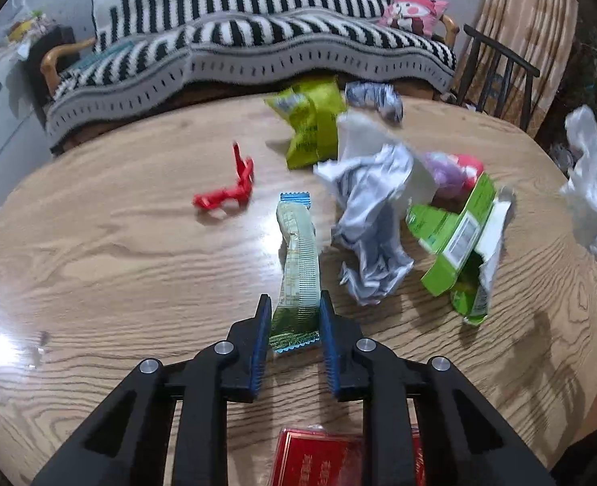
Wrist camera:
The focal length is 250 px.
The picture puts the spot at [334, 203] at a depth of 186 millimetres.
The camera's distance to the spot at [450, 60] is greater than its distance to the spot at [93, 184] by 482 millimetres.
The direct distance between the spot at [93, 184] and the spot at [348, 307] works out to 277 millimetres.
